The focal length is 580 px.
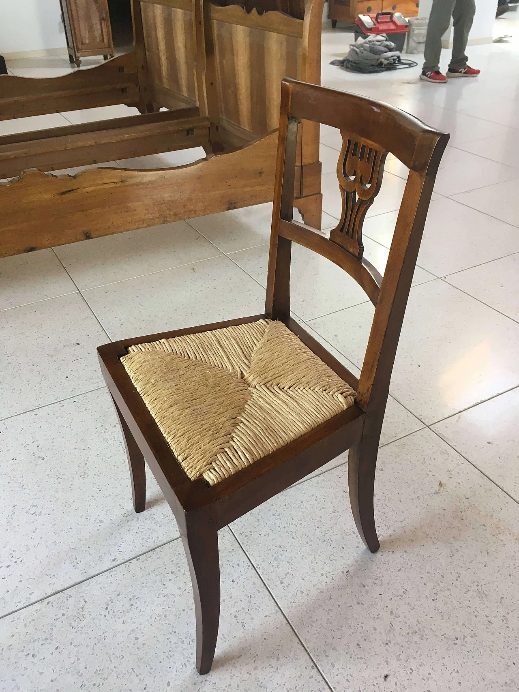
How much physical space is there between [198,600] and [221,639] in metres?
0.20

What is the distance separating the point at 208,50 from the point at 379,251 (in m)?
1.18

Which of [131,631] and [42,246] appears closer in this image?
[131,631]

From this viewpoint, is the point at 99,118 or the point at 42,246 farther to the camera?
the point at 99,118

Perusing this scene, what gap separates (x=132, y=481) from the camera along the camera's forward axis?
125 centimetres

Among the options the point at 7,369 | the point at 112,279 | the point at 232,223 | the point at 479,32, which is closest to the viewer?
the point at 7,369

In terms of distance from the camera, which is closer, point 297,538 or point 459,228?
point 297,538

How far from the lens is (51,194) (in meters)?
1.94

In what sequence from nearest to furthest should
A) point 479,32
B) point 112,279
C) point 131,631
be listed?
point 131,631
point 112,279
point 479,32

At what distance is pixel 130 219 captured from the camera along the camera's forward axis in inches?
82.4

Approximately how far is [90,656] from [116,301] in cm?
125

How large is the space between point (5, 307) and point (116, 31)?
581 cm

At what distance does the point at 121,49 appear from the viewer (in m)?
6.52

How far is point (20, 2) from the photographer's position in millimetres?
5820

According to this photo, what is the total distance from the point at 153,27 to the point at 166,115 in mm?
681

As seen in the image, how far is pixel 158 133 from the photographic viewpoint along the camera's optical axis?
2.54m

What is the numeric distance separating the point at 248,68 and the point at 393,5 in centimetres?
592

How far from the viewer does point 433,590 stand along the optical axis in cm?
113

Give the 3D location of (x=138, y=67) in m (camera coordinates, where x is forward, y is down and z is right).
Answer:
(3.31, -1.59, -0.69)

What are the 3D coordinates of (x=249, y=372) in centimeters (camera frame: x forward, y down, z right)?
(107, 5, -2)

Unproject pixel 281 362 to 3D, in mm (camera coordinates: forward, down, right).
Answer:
(1082, 30, 40)

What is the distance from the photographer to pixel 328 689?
98cm

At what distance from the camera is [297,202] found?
2.30 meters
